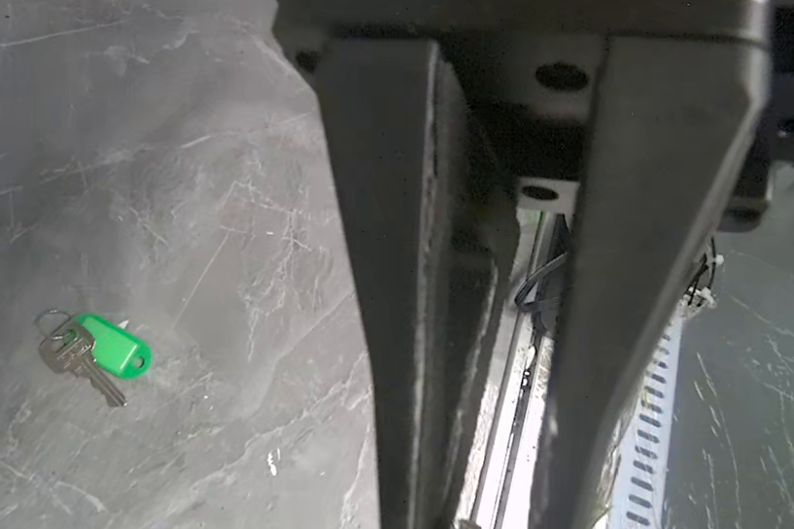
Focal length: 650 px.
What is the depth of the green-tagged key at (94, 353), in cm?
34.8
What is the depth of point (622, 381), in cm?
8.7
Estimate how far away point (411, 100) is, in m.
0.095
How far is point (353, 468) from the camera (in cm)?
38.9
